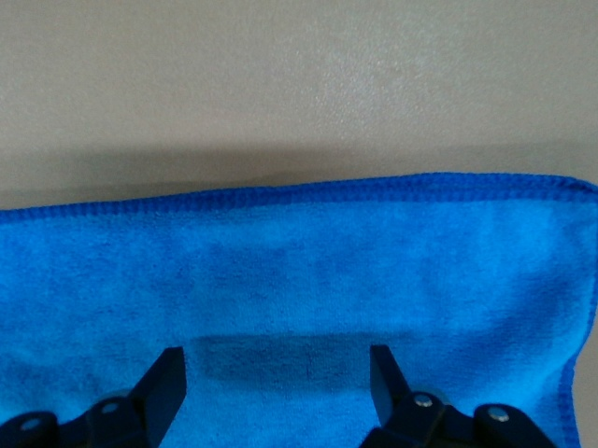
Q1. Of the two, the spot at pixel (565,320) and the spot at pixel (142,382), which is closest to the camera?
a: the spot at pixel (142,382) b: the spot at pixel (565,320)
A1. a: the spot at pixel (142,382)

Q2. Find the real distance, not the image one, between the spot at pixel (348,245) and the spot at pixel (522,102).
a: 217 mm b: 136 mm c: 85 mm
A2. c: 85 mm

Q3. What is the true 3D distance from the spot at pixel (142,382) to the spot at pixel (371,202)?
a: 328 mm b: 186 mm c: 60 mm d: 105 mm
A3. d: 105 mm

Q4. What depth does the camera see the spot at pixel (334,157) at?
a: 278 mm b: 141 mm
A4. b: 141 mm

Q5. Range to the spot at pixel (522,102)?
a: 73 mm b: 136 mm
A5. b: 136 mm

